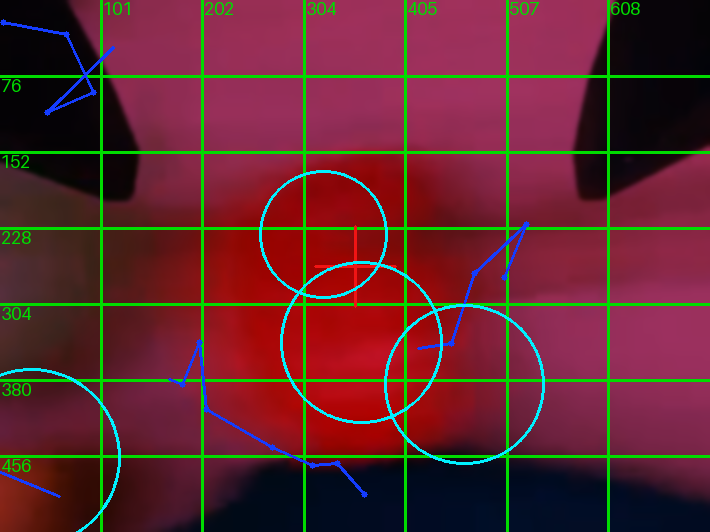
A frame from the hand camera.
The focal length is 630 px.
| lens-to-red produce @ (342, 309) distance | 10.6 centimetres |
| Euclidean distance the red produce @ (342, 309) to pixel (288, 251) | 1.4 centimetres |
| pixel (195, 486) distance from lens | 14.1 centimetres |
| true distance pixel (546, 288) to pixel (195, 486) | 9.0 centimetres |
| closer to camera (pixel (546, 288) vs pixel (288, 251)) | pixel (288, 251) |
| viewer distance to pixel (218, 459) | 14.2 centimetres |
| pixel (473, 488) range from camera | 10.9 centimetres |
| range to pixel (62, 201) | 12.7 centimetres |
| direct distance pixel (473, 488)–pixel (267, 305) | 4.9 centimetres |
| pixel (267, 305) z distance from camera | 10.9 centimetres |
